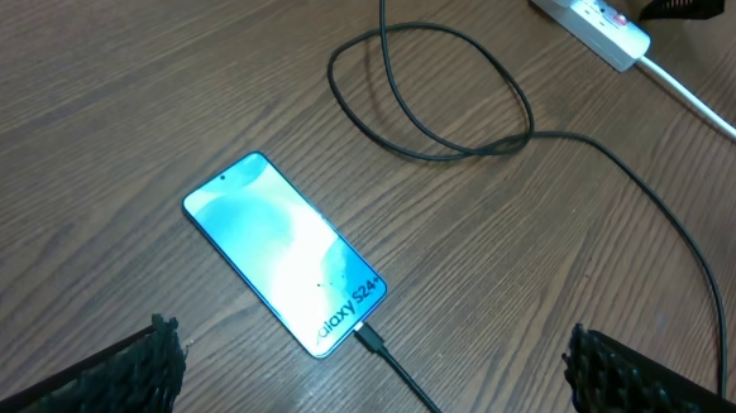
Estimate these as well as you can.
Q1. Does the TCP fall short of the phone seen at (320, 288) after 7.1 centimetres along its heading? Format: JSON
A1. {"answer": true}

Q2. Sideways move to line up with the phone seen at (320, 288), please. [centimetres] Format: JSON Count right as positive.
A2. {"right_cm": -4.3}

